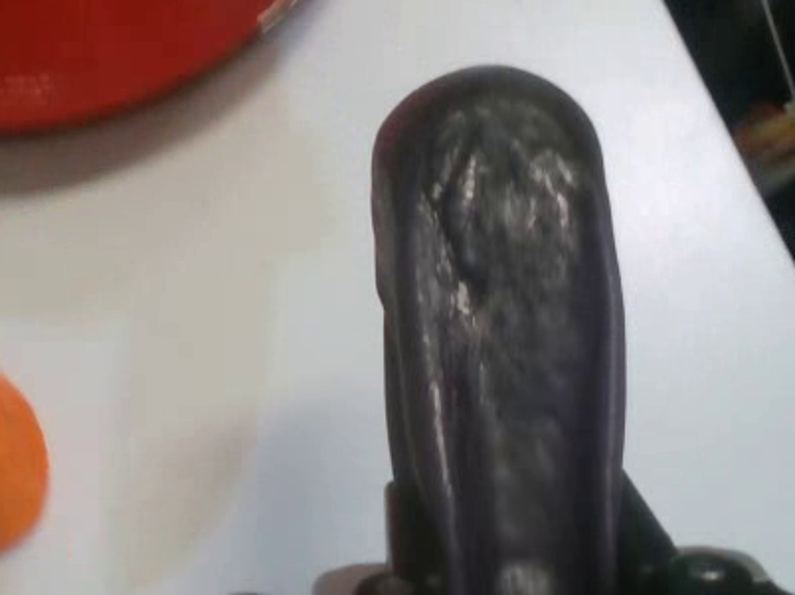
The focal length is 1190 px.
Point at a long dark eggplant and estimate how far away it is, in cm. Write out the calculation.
Location: (497, 267)
Opposite edges: (388, 410), (624, 391)
Span in pixels = √((624 − 388)² + (410 − 391)²) = 237 px
Actual span ≈ 3.3 cm
Depth = focal length × actual span ÷ span in pixels = 1190 × 3.3 ÷ 237 = 16.6 cm
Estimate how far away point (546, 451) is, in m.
0.16
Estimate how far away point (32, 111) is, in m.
0.35
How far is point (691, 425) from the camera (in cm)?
35.6
